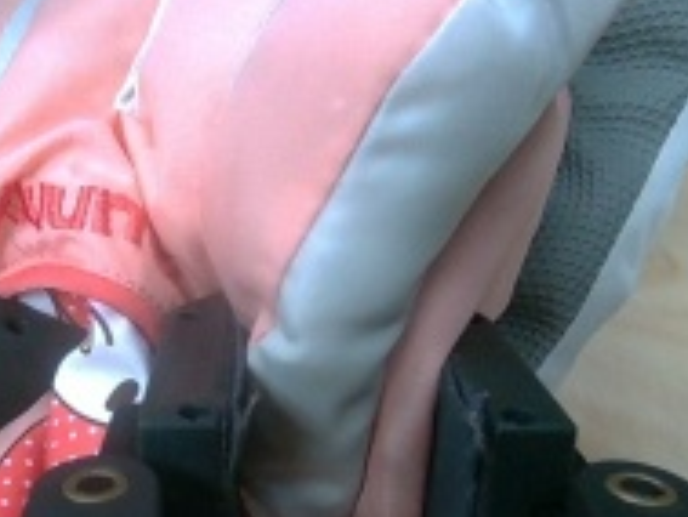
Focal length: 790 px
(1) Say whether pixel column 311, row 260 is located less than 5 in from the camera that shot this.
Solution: yep
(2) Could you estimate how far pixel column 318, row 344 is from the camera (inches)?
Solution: 3.3 in
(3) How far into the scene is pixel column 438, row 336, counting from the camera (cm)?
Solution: 9.0 cm
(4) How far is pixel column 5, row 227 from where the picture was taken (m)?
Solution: 0.099 m
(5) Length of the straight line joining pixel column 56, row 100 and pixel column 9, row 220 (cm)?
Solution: 1.7 cm
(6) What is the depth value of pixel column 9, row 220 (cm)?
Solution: 9.9 cm
